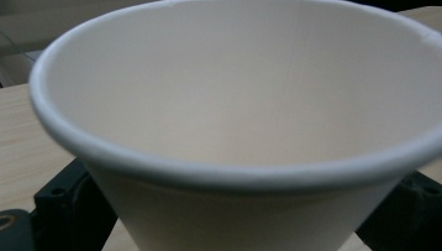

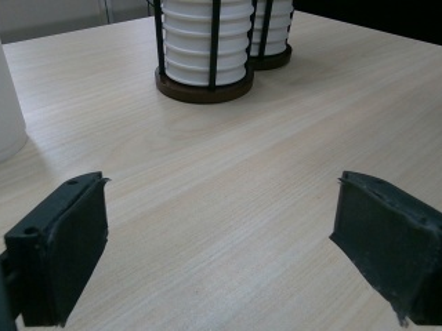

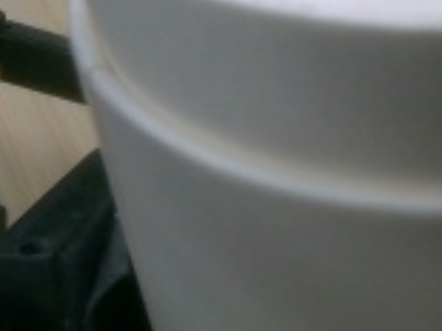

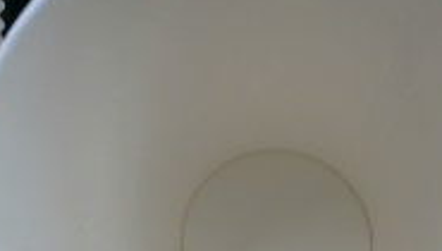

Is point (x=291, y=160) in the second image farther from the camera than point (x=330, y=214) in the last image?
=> yep
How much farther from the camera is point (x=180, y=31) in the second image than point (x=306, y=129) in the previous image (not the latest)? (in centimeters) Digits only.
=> 22.3
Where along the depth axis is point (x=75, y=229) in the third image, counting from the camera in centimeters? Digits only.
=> 7.4
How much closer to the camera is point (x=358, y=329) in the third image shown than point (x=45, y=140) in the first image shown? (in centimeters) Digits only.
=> 15.6
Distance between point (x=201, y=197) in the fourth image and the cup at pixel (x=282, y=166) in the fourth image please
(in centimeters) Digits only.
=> 2.2
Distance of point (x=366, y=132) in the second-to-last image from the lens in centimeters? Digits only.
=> 3.9
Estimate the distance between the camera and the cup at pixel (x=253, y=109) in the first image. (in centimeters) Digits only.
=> 11.0
